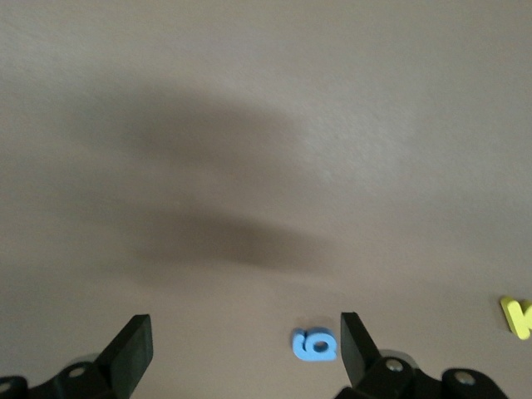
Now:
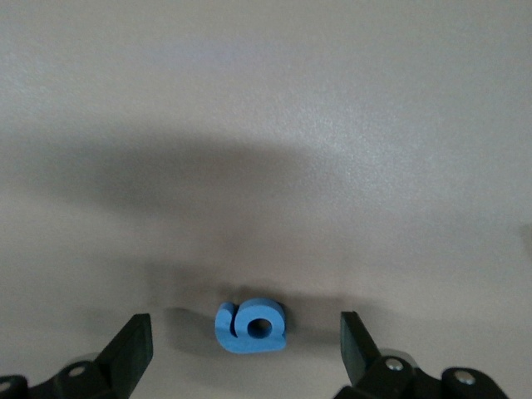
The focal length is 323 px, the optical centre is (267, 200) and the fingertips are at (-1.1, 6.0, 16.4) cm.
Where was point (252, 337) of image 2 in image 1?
[315, 351]
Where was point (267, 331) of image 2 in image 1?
[325, 349]
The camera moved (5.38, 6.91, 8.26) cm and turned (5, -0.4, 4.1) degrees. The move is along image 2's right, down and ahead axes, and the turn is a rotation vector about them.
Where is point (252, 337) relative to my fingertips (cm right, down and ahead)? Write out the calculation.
Match in image 1: (315, 351)
Lens distortion: small
Without the rotation = (315, 351) rotated by (-5, 0.4, -4.1) degrees = (332, 383)
Parallax in x = 332 - 252 = 80 px
Pixels from centre = 332 - 267 = 65 px
Depth = (focal length * move right - pixels from centre * move ahead) / parallax = (323 * 5.38 - 65 * 8.26) / 80 = (1737.74 - 536.9) / 80 = 1200.84 / 80 = 15.0 cm
Right of the camera = (x - centre x) * depth / focal length = (252 - 267) * 15.0 / 323 = -0.7 cm
Down from the camera = (y - centre y) * depth / focal length = (337 - 200) * 15.0 / 323 = 6.4 cm
From the fingertips = (right, down, depth) - fingertips = (-0.7, 6.4, 15.0) - (-1.1, 6.0, 16.4) = (0.4, 0.4, -1.4) cm
Would closing now pinch that exact spot? yes
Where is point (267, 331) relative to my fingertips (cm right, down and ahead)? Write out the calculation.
Match in image 1: (325, 349)
Lens distortion: small
Without the rotation = (325, 349) rotated by (-5, 0.4, -4.1) degrees = (342, 380)
Parallax in x = 342 - 267 = 75 px
Pixels from centre = 342 - 267 = 75 px
Depth = (focal length * move right - pixels from centre * move ahead) / parallax = (323 * 5.38 - 75 * 8.26) / 75 = (1737.74 - 619.5) / 75 = 1118.24 / 75 = 14.9 cm
Right of the camera = (x - centre x) * depth / focal length = (267 - 267) * 14.9 / 323 = 0.0 cm
Down from the camera = (y - centre y) * depth / focal length = (331 - 200) * 14.9 / 323 = 6.0 cm
From the fingertips = (right, down, depth) - fingertips = (0.0, 6.0, 14.9) - (-1.1, 6.0, 16.4) = (1.1, 0.0, -1.5) cm
Would closing now pinch that exact spot? yes
